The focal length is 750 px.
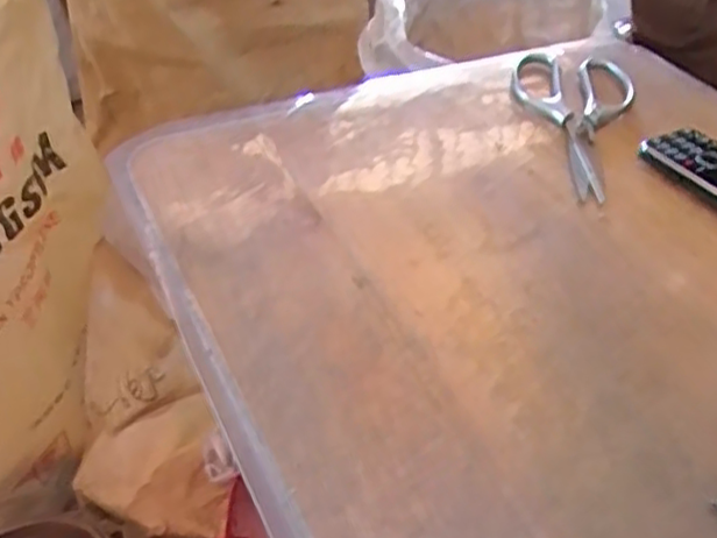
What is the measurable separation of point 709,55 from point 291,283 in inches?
23.46

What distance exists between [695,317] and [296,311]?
227mm

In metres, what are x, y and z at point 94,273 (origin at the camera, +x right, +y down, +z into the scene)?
(-0.313, 0.005, 0.887)

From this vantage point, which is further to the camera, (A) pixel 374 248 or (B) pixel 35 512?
(B) pixel 35 512

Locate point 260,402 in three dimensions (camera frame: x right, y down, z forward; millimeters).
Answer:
(-48, 65, 365)

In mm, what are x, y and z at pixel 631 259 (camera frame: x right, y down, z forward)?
(170, -6, 465)

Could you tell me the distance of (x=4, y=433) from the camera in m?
0.81

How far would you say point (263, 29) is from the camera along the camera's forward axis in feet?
2.94

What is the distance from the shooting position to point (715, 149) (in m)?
0.53

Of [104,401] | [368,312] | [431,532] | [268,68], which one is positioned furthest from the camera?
[268,68]

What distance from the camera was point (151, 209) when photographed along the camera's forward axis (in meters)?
0.48

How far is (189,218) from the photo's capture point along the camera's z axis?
470 millimetres

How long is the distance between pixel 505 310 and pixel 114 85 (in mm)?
647

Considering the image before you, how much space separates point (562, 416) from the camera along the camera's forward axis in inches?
14.46

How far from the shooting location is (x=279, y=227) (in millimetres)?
461

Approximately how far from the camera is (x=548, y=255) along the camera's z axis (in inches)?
18.24

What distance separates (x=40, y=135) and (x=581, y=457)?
0.69 metres

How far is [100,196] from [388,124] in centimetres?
47.9

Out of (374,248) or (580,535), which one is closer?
(580,535)

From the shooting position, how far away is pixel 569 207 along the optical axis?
50.2cm

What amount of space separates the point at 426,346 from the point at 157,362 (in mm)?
490

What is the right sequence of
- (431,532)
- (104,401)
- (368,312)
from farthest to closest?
(104,401), (368,312), (431,532)

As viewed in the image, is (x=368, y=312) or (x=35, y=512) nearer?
(x=368, y=312)
